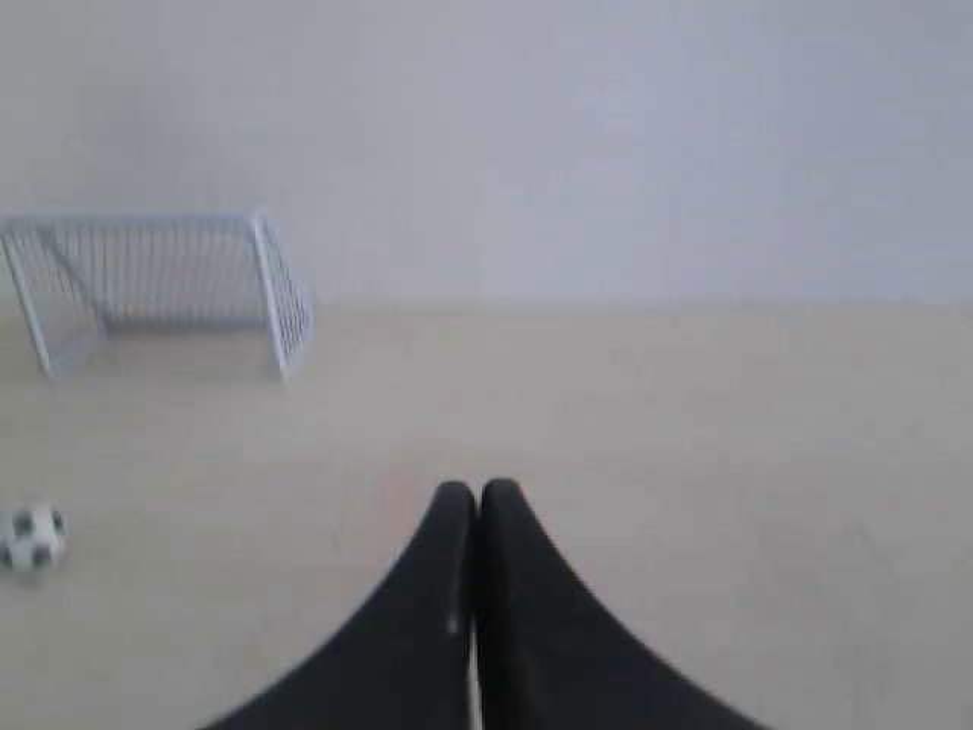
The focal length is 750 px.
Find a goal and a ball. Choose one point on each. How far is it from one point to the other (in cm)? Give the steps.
Goal: pixel (160, 291), depth ≈ 68.5 cm
Ball: pixel (31, 539), depth ≈ 42.8 cm
Gap across the image ≈ 16.0 cm
Depth gap = 68.5 - 42.8 = 25.7 cm
Total distance = √(gap across the image² + depth gap²) = √(16.0² + 25.7²) = 30.3 cm
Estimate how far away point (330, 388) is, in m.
0.587
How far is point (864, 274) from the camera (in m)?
0.670
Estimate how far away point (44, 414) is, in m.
0.567
